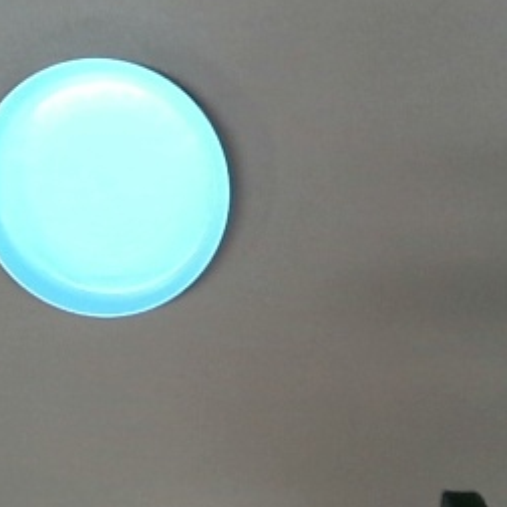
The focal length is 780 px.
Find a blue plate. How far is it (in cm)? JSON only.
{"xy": [101, 170], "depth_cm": 56.2}
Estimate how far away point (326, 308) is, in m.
0.578
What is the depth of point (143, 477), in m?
0.615
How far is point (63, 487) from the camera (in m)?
0.621
